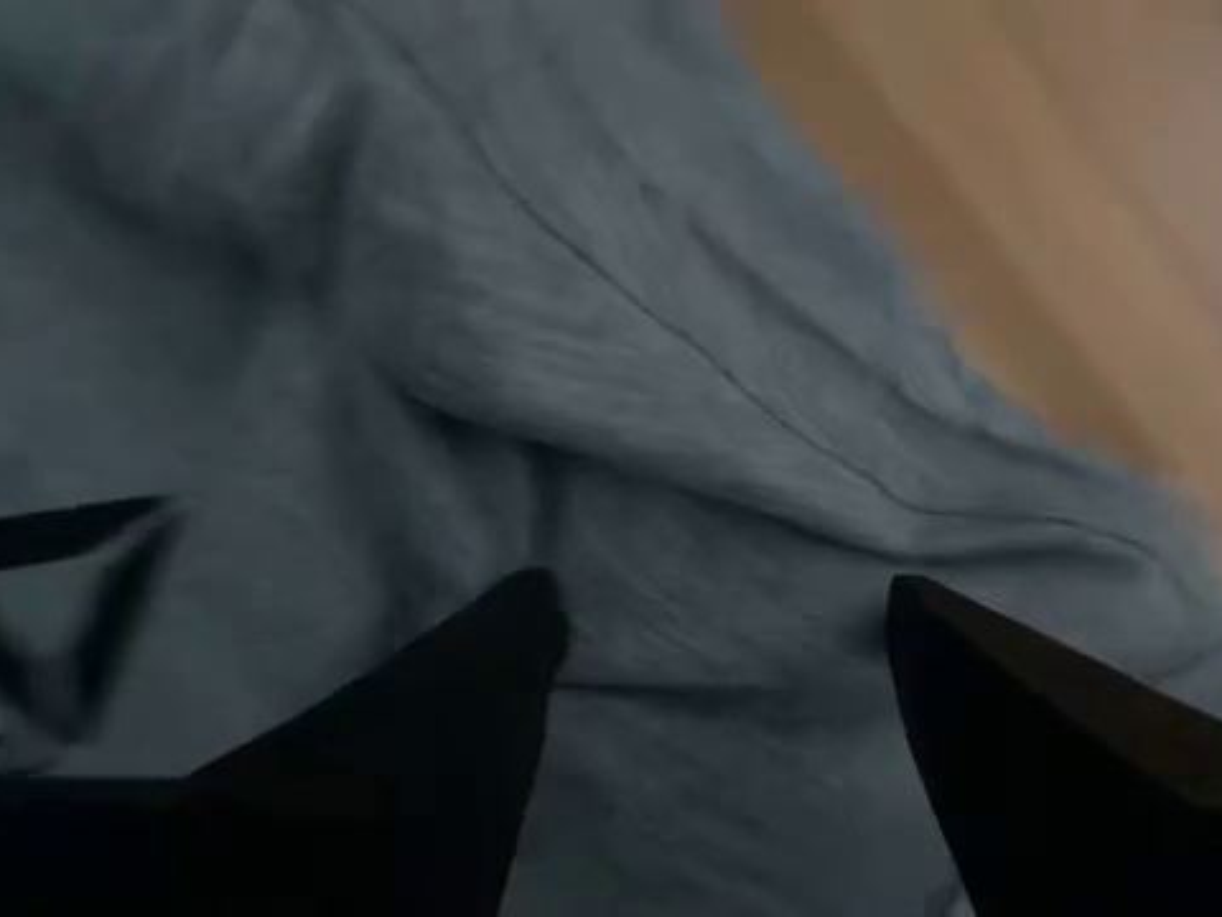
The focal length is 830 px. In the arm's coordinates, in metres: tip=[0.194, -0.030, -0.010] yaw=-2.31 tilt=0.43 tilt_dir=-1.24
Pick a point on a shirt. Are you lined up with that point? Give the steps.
Shirt: pixel (665, 434)
Where the gripper would land: (713, 599)
Error right in the image ≈ -0.006 m
Error up in the image ≈ 0.023 m
Image right, in the arm's axes = (cos(yaw), sin(yaw)) = (cos(-2.31), sin(-2.31)) = (-0.674, -0.739)
Image up, in the arm's axes = (-sin(yaw), cos(yaw)) = (0.739, -0.674)
Move = error right * image right + error up * image up = -0.006 * (-0.674, -0.739) + 0.023 * (0.739, -0.674) = (0.021, -0.011) m
Target = tip + move = (0.194, -0.030) + (0.021, -0.011) = (0.215, -0.041) m
Length of the move = sqrt(0.021^2 + (-0.011)^2) = 0.024 m
Lined up (within 0.02 m)? 0.024 >= 0.02, so no
